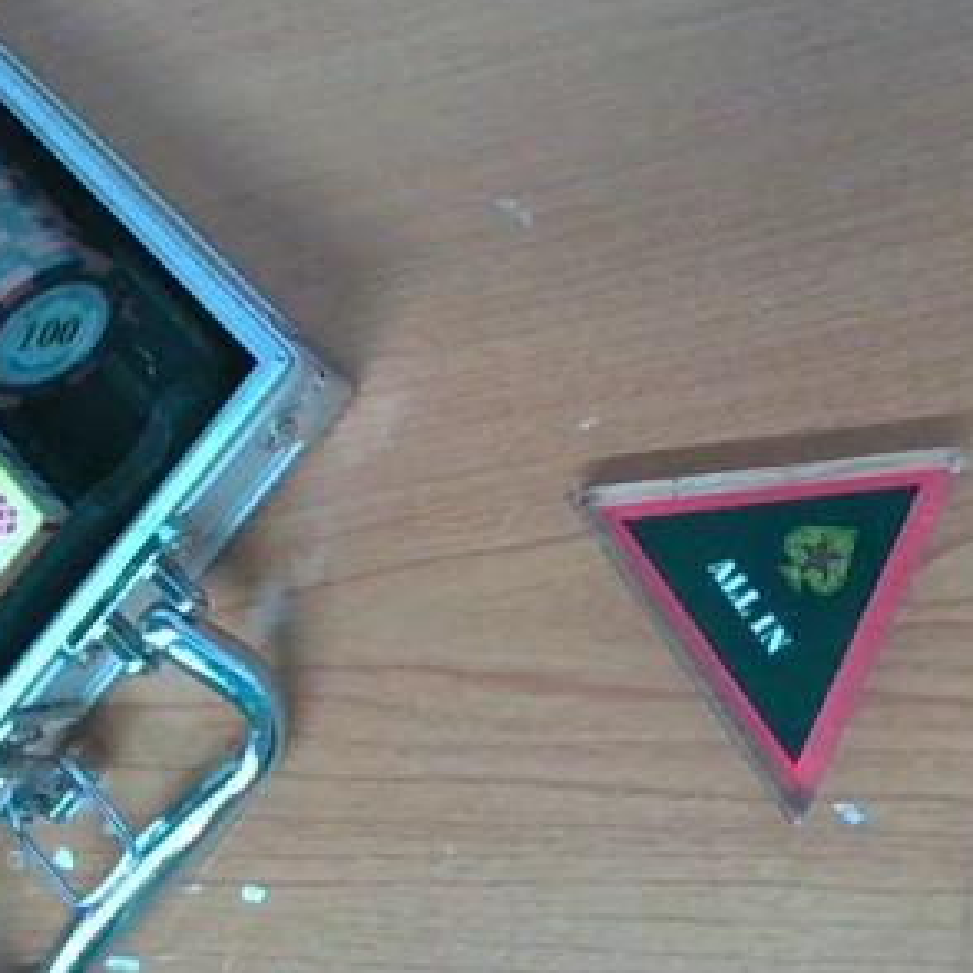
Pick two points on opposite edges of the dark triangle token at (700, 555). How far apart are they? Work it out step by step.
Physical span ≈ 5.8 cm
Edges: (579, 501), (881, 637)
Span in the image = sqrt((881 - 579)^2 + (637 - 501)^2) = 331 px
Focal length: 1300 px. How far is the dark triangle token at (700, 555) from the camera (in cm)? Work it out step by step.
Depth = focal length * physical span / span in the image = 1300 * 5.8 / 331 = 22.8 cm
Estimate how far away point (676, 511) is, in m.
0.235
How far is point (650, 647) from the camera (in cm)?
23.6
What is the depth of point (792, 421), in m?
0.233
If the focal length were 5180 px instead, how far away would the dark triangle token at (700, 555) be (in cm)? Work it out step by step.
Depth = focal length * physical span / span in the image = 5180 * 5.8 / 331 = 90.8 cm
